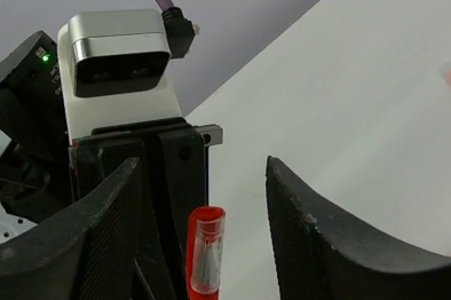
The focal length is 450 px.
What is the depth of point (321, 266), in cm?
7.8
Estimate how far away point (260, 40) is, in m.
0.840
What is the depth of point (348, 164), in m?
0.509
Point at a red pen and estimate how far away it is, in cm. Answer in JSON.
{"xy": [206, 220], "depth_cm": 14.2}
